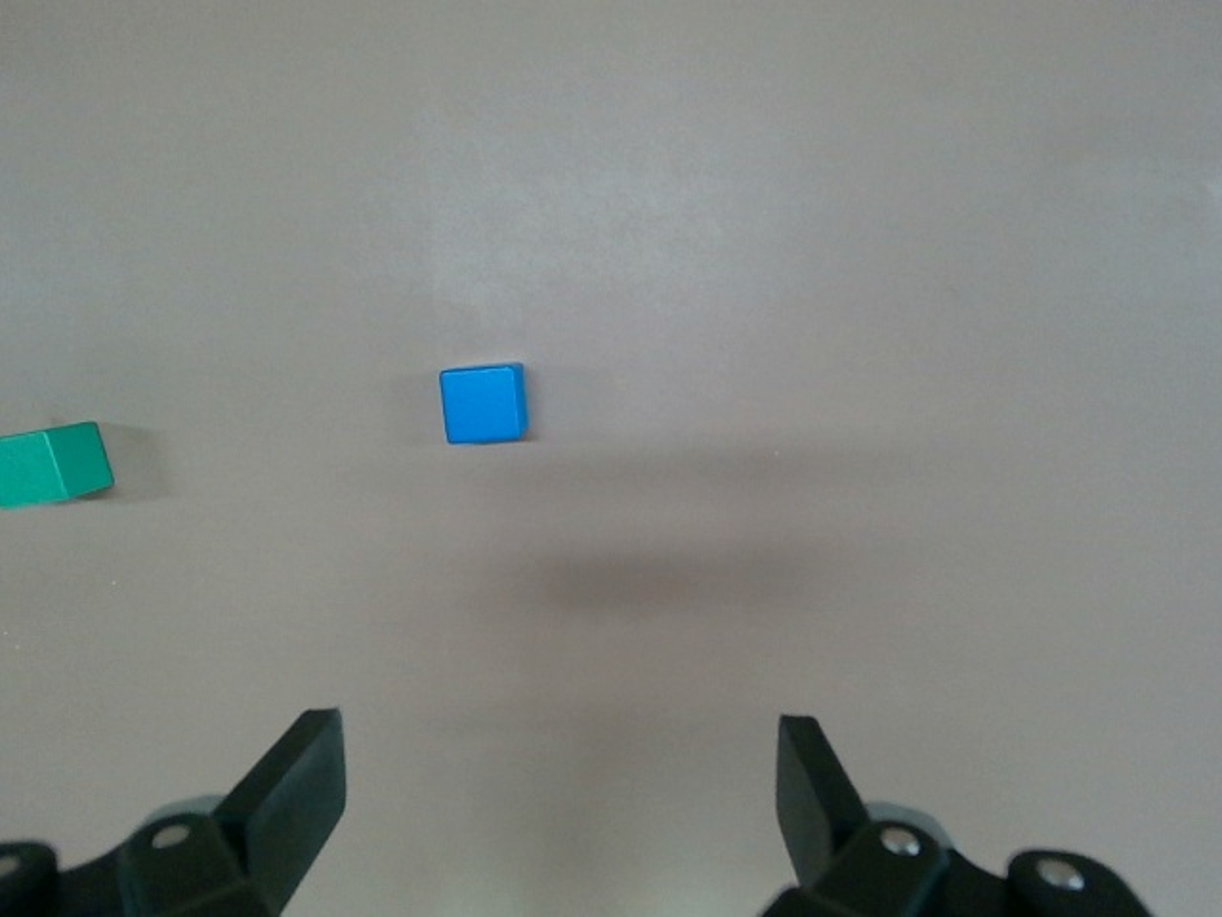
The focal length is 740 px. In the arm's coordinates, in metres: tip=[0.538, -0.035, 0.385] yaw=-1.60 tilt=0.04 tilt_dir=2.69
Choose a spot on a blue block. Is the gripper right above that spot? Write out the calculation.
Blue block: pixel (482, 396)
Going straight down, the gripper lands at: (605, 460)
Error right in the image: about -0.081 m
Error up in the image: about 0.052 m
Image right, in the arm's axes = (cos(yaw), sin(yaw)) = (cos(-1.60), sin(-1.60)) = (-0.029, -1.000)
Image up, in the arm's axes = (-sin(yaw), cos(yaw)) = (1.000, -0.029)
Move = error right * image right + error up * image up = -0.081 * (-0.029, -1.000) + 0.052 * (1.000, -0.029) = (0.054, 0.079) m
Goal = tip + move = (0.538, -0.035) + (0.054, 0.079) = (0.592, 0.044) m
Distance to move = sqrt(0.054^2 + 0.079^2) = 0.096 m
Lined up (within 0.02 m)? 0.096 >= 0.02, so no
